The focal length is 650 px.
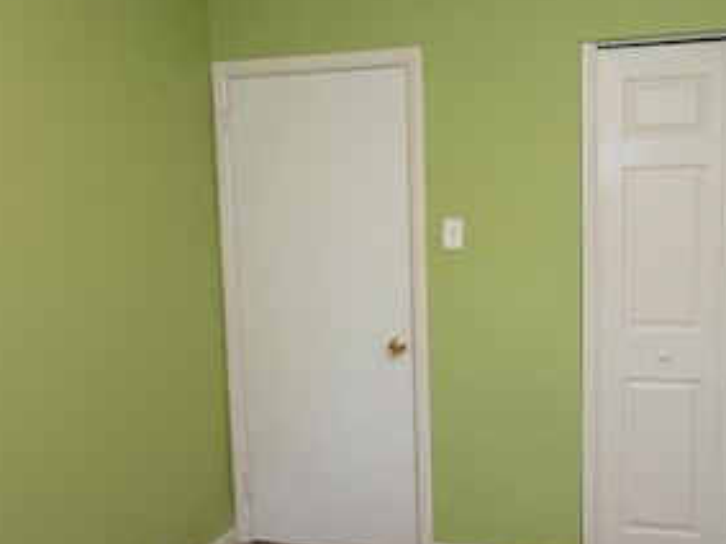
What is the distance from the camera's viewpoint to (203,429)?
2.72 metres

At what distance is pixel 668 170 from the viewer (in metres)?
2.22

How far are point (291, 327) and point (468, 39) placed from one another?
52.0 inches

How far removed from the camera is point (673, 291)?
7.33 feet

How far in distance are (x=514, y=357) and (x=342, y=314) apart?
28.0 inches

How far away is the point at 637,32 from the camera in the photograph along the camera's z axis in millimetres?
2205

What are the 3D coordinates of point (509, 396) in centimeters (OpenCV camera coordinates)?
(58, 48, 245)

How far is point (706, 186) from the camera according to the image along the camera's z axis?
85.2 inches

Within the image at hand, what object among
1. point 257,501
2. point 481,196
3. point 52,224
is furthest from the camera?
point 257,501

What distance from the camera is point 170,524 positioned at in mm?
2513

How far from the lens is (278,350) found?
279 cm

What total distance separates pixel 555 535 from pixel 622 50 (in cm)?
182

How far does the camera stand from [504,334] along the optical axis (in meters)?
2.44

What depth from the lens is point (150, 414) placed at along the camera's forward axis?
8.00 feet

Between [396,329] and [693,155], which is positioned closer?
[693,155]

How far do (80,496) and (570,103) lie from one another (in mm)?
2073

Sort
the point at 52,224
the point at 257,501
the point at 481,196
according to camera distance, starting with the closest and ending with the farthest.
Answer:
the point at 52,224
the point at 481,196
the point at 257,501

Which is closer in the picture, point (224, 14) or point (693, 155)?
point (693, 155)

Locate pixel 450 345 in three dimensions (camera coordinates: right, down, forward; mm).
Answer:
(356, 289, 2517)

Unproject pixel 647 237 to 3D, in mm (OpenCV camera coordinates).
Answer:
(1040, -123, 2254)

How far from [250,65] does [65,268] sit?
3.62 feet

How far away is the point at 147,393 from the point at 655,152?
1.99 metres

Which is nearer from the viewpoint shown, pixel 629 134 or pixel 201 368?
pixel 629 134
